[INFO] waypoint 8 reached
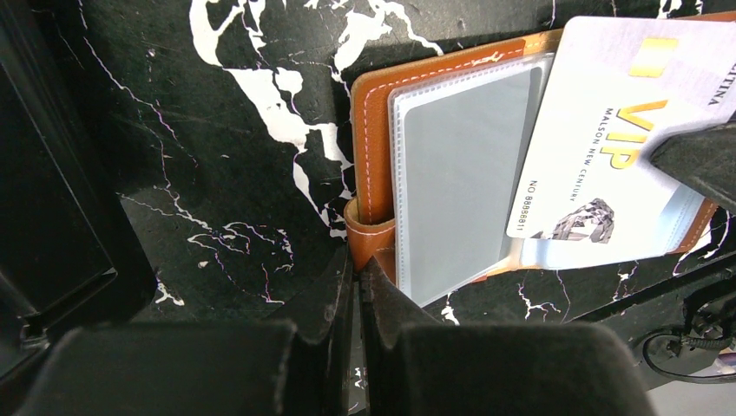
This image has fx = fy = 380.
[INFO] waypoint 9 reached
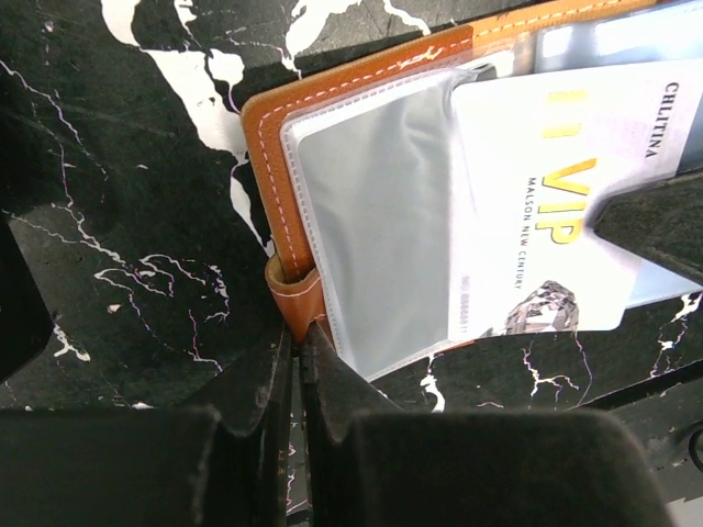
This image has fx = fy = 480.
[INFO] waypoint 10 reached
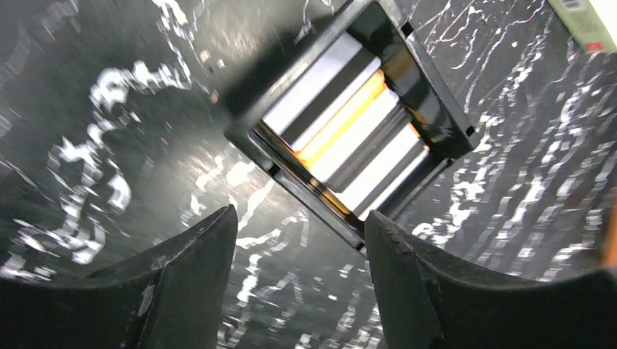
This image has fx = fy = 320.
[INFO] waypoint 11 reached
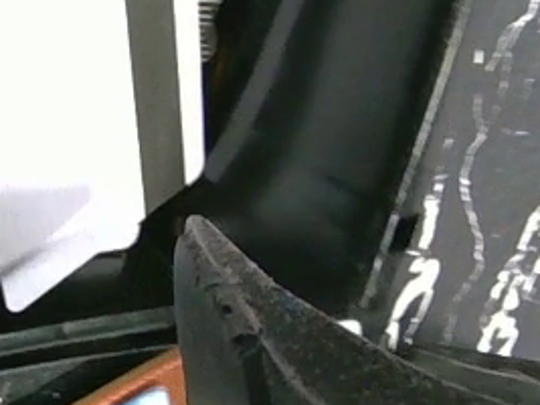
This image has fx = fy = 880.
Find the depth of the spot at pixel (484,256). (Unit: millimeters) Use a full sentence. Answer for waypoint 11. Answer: The distance between the lens and the spot at pixel (484,256) is 370 mm.
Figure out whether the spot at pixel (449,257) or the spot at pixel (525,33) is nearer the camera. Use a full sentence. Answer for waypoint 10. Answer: In the depth comparison of the spot at pixel (525,33) and the spot at pixel (449,257), the closer one is the spot at pixel (449,257).
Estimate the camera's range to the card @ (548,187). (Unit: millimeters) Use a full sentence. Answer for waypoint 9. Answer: The distance from the camera to the card @ (548,187) is 132 mm.
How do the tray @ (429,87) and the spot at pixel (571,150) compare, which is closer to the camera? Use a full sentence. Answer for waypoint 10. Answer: Weighing the tray @ (429,87) against the spot at pixel (571,150) for camera distance, the nearer is the tray @ (429,87).
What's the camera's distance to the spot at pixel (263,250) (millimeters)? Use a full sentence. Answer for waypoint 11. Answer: The spot at pixel (263,250) lies at roughly 154 mm from the camera.
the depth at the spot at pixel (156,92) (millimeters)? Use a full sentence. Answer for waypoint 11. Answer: The z-distance from the camera to the spot at pixel (156,92) is 147 mm.
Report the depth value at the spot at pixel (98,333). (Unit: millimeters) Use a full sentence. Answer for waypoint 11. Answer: The camera's distance to the spot at pixel (98,333) comes out to 165 mm.
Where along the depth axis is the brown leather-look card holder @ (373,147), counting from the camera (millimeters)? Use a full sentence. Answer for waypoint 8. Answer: The brown leather-look card holder @ (373,147) lies at roughly 110 mm from the camera.
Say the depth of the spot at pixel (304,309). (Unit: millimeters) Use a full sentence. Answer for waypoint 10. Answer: The distance between the lens and the spot at pixel (304,309) is 334 mm.
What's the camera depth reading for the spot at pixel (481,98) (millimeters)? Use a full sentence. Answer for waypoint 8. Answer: From the lens, the spot at pixel (481,98) is about 114 mm away.
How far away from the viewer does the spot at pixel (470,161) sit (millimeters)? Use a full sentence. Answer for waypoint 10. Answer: The distance from the camera to the spot at pixel (470,161) is 340 mm.
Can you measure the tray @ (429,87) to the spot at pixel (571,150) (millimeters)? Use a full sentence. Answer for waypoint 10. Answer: The tray @ (429,87) and the spot at pixel (571,150) sit about 320 mm from each other.
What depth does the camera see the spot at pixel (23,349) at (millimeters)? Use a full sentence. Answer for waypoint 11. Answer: The camera's distance to the spot at pixel (23,349) comes out to 156 mm.
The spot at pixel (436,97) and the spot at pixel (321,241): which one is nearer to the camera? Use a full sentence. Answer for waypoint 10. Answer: Measured from the camera, the closer of the spot at pixel (436,97) and the spot at pixel (321,241) is the spot at pixel (436,97).
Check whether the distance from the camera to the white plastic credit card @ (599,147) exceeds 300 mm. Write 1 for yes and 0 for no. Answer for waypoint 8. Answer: 0
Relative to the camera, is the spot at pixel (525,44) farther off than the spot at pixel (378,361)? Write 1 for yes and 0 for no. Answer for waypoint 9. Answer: 0
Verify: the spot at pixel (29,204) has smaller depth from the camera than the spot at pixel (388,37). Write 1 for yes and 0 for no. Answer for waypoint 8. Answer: 1
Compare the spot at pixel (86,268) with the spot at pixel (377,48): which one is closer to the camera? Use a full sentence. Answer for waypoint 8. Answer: The nearer to the camera, of the spot at pixel (86,268) and the spot at pixel (377,48), is the spot at pixel (86,268).
